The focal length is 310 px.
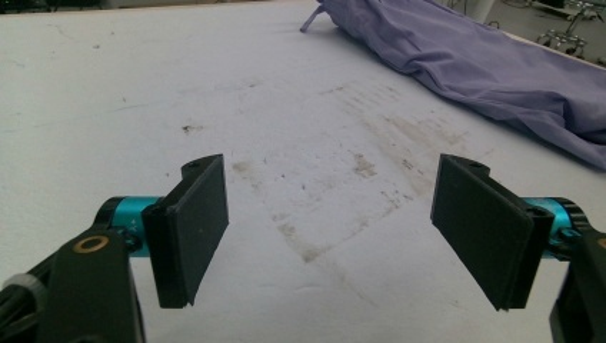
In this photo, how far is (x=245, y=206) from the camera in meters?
0.161

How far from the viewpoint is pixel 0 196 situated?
147 millimetres

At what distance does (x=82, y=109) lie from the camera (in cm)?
20.5

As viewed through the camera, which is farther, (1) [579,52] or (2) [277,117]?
(1) [579,52]

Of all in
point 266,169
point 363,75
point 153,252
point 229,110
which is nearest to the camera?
point 153,252

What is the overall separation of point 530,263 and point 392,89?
233 millimetres

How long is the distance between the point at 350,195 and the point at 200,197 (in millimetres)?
109

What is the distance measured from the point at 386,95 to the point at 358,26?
0.369ft

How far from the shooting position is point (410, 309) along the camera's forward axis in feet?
0.429

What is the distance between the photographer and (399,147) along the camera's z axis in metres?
0.216

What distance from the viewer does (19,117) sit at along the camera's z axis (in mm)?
191

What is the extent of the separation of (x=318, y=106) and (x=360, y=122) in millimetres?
36

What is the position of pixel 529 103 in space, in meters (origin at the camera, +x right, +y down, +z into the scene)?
(0.180, -0.054, 0.245)

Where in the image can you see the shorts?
(485, 65)

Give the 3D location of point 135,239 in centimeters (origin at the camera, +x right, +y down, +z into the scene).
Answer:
(-4.1, 1.7, 7.5)

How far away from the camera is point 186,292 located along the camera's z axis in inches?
2.87

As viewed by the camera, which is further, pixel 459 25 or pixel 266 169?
pixel 459 25

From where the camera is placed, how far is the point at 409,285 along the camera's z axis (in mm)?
139
